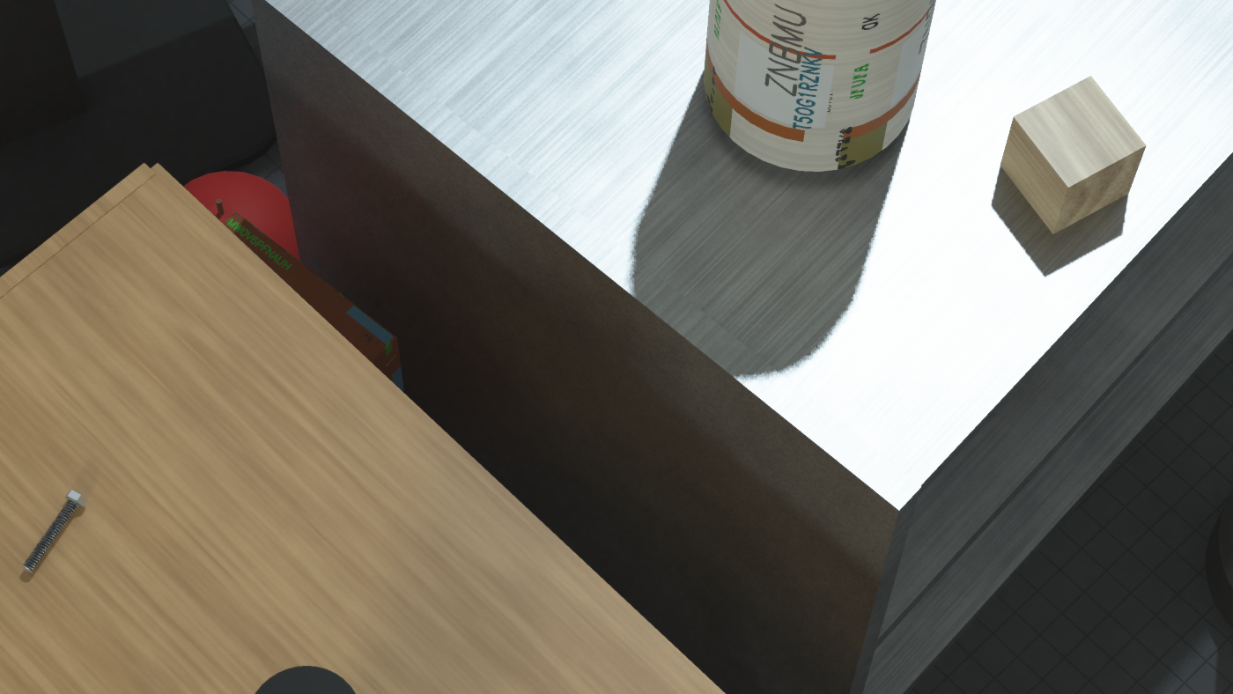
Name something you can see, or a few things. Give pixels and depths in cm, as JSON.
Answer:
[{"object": "bolt", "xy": [55, 528], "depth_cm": 87.7}]

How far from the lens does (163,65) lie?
127.3 cm

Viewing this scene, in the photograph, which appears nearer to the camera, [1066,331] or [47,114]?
[1066,331]

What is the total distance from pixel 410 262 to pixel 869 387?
224mm

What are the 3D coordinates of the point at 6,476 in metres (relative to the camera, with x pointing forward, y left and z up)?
(0.890, 0.200, -0.043)

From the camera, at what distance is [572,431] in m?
1.039

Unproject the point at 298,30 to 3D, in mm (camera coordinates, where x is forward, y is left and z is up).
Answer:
(948, 111, 111)

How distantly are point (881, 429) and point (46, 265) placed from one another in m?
0.289

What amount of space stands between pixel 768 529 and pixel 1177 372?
0.318 m

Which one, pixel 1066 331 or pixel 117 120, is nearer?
pixel 1066 331

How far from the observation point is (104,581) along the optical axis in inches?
34.39

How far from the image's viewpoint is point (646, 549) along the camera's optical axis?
107.5 centimetres

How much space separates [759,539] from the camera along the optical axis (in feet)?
3.202

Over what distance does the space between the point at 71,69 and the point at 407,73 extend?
33.9 cm

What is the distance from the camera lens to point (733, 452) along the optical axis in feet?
3.066

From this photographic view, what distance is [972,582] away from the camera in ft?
3.808

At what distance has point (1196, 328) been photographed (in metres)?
1.217

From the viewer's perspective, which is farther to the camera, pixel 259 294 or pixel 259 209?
pixel 259 209
